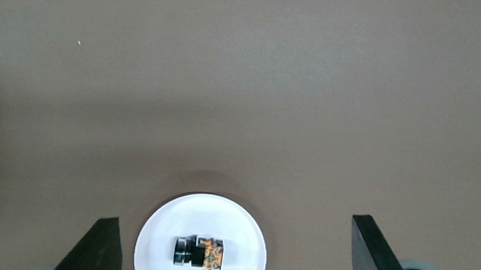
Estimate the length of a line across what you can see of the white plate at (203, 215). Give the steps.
True span ≈ 18.5 cm
Edges: (134, 258), (265, 258)
Span in pixels = 265 − 134 = 131 px
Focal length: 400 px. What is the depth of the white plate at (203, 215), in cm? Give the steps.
Distance from the camera = focal length × true span ÷ span in pixels = 400 × 18.5 ÷ 131 = 56.5 cm
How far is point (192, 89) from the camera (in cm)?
56.0
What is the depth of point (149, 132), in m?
0.56
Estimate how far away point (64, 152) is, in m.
0.55
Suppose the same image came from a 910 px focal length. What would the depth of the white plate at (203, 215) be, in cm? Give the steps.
Distance from the camera = focal length × true span ÷ span in pixels = 910 × 18.5 ÷ 131 = 128.5 cm
